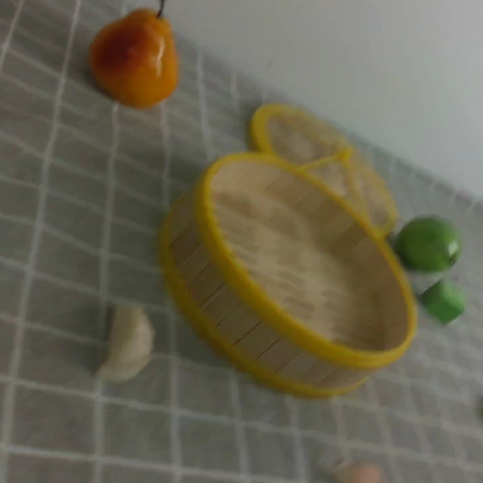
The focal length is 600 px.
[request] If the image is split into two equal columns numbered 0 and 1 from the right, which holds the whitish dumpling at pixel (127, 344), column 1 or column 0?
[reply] column 1
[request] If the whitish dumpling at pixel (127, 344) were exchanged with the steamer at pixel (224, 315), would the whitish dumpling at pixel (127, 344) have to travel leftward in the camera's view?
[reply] no
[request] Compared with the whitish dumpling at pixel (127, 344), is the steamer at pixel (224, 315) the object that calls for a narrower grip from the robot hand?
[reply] no
